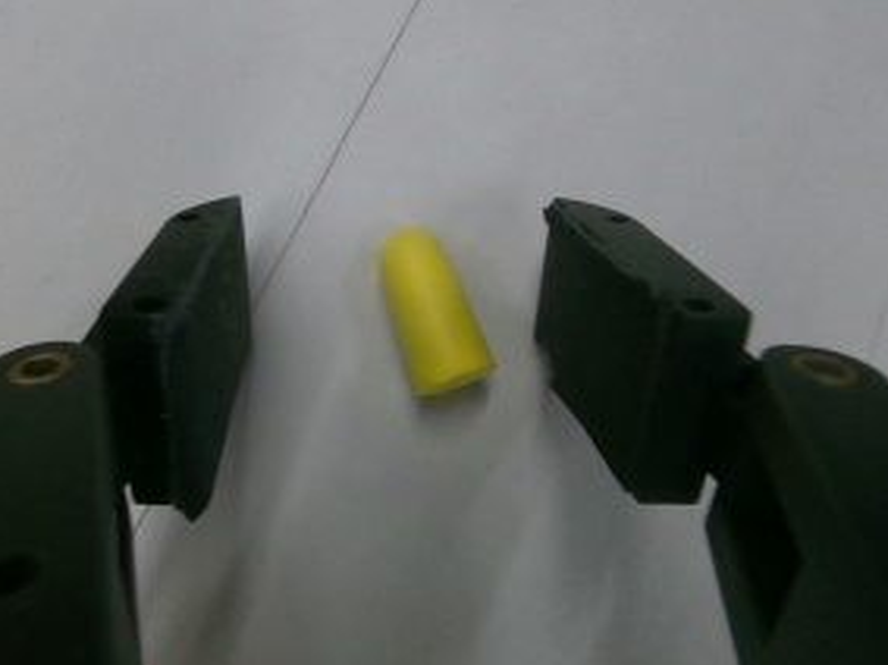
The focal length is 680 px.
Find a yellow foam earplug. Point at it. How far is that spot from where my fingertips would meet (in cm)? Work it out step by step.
Where the fingertips would meet: at (378, 284), depth ≈ 10.8 cm
Yellow foam earplug: at (447, 352), depth ≈ 9.6 cm
Forward = object depth - fingertip depth = 9.6 - 10.8 = -1.2 cm
Right of the fingertips ≈ 0.9 cm
Down from the fingertips ≈ 1.0 cm
Total distance = √(forward² + right² + down²) = √((-1.2)² + 0.9² + 1.0²) = 1.8 cm
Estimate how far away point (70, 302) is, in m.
0.108
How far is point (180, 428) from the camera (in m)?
0.071
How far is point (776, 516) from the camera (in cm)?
6.2
